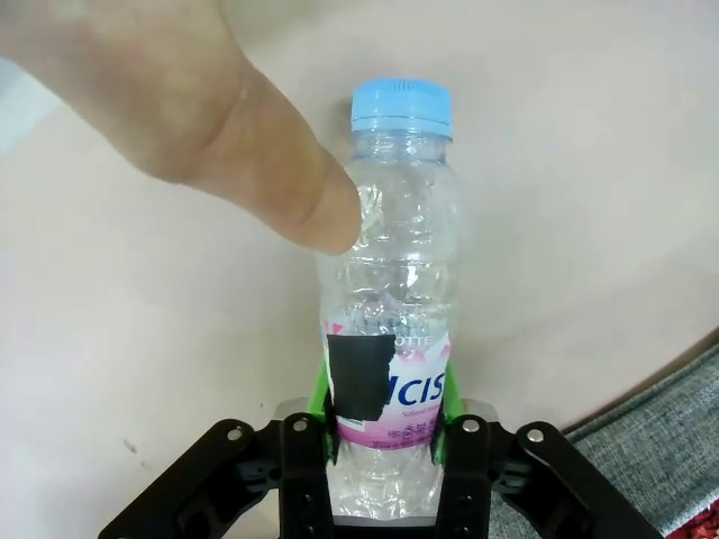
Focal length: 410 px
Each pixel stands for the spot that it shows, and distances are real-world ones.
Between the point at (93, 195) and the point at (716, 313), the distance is 0.322 meters.
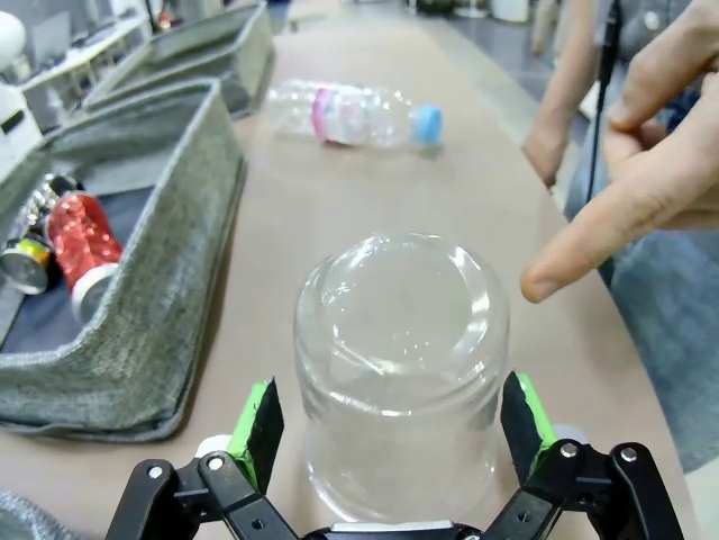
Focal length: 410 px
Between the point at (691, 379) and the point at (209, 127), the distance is 0.426 meters.
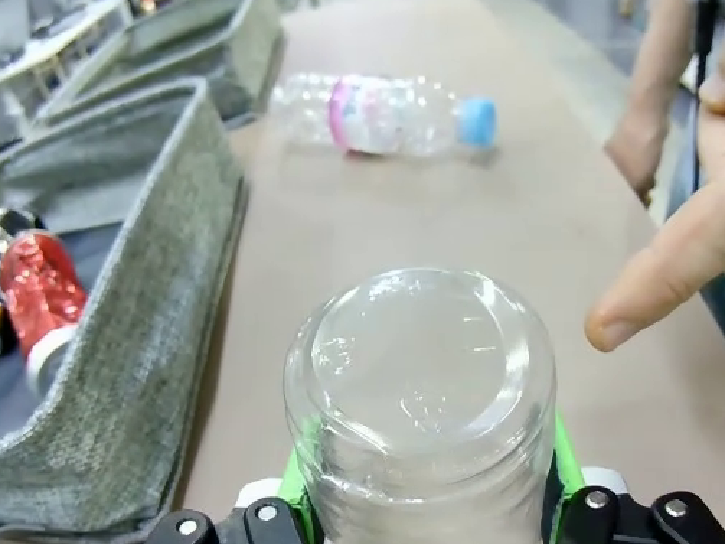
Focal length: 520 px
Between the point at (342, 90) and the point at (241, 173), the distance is 0.093 meters.
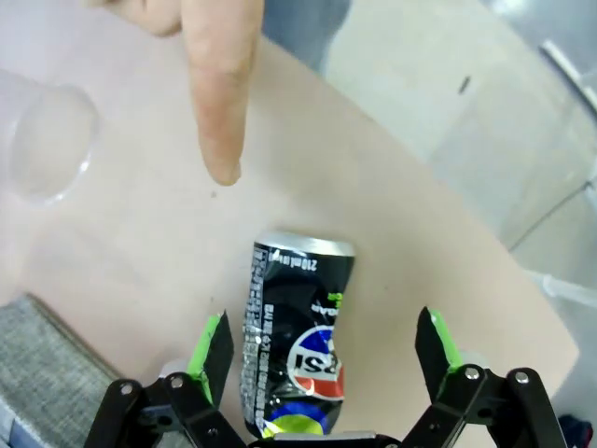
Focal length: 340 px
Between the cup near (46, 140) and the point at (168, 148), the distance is 0.102 meters.
